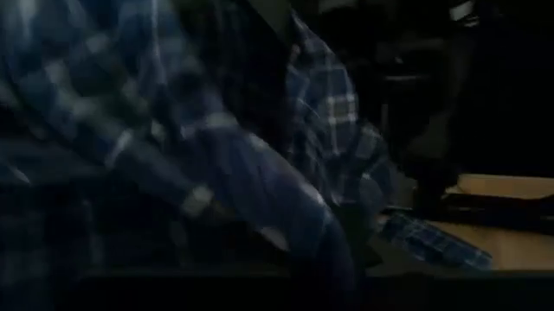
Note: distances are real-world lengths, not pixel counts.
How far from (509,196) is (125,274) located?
0.720 m

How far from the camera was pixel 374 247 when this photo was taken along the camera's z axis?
0.066m

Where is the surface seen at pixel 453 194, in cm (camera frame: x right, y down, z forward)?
(36.5, 7.7, 58.4)

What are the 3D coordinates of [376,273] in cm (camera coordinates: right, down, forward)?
(1.9, 2.3, 5.5)

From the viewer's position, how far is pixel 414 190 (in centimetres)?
55.7

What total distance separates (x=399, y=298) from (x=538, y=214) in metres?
0.637

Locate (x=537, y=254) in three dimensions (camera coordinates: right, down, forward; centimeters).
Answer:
(41.8, 15.6, 45.0)

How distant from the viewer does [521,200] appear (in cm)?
52.2

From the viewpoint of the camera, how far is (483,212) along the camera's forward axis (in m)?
0.529

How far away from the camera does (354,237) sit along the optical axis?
0.230 ft

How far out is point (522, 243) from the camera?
47.6cm

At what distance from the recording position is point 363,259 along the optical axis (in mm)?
61

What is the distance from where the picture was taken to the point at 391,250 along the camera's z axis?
65 millimetres

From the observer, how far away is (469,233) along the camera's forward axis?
52.1 centimetres
